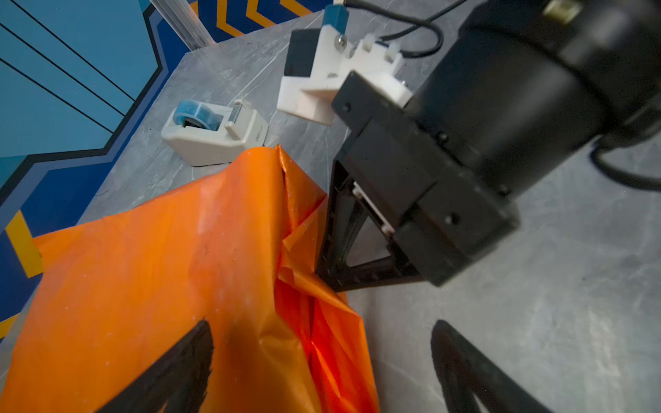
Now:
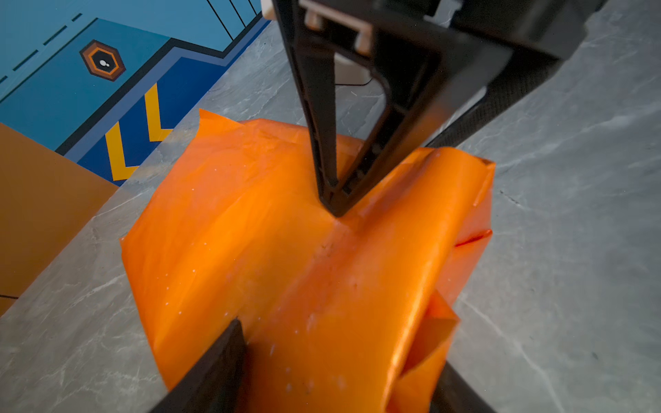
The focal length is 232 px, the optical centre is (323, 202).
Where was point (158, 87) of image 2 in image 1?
[24, 213]
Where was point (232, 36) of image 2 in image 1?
[111, 129]
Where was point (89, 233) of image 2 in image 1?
out of view
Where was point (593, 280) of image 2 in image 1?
[467, 300]
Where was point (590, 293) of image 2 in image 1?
[468, 313]
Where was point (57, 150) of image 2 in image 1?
out of view
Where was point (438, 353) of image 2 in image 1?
moved
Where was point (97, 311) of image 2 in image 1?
out of view
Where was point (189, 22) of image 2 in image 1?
[49, 131]
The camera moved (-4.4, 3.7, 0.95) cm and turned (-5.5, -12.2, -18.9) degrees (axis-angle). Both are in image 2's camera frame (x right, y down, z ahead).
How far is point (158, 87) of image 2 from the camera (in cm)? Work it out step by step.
Same point in image 1: (24, 213)
Lens distortion: small, but non-square pixels can throw off triangulation
Depth by eye ~ 38.7 cm
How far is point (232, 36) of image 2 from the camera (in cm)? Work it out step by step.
Same point in image 1: (111, 129)
Lens distortion: small, but non-square pixels can throw off triangulation
Depth by eye ~ 44.5 cm
